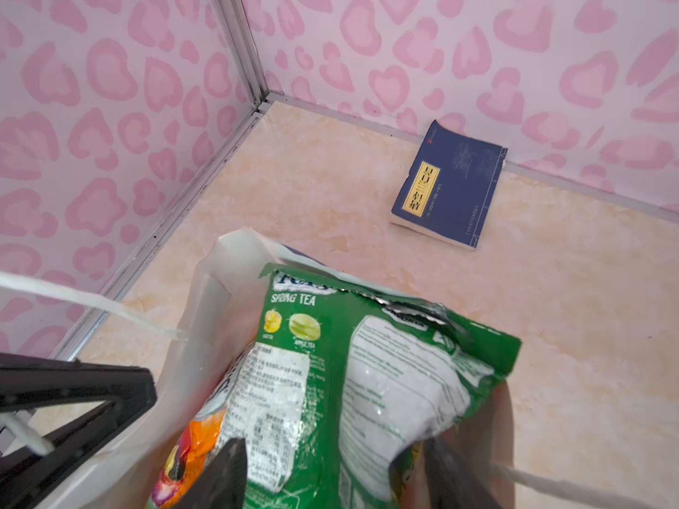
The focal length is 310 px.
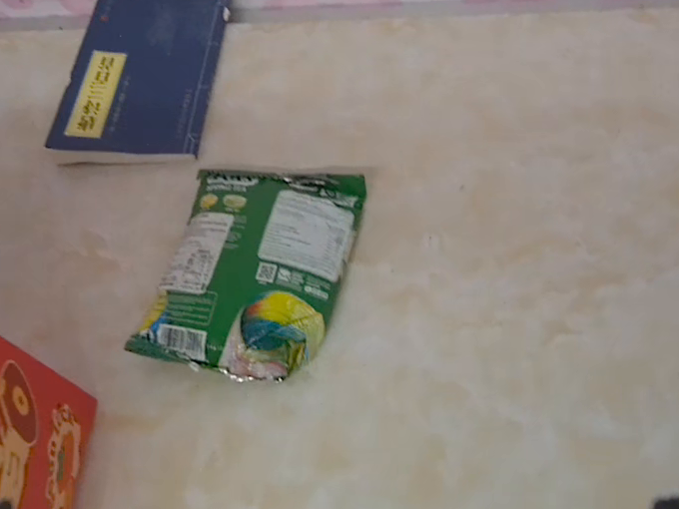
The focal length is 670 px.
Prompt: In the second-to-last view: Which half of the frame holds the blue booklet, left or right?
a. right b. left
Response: a. right

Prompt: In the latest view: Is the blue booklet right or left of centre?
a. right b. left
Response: b. left

